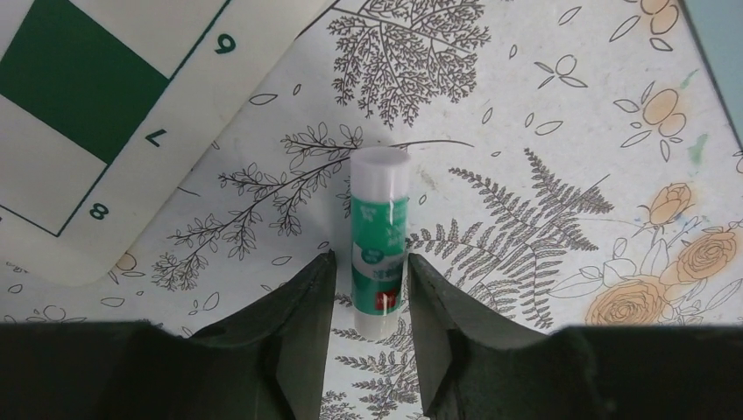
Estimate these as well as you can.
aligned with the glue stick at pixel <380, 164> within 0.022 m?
No
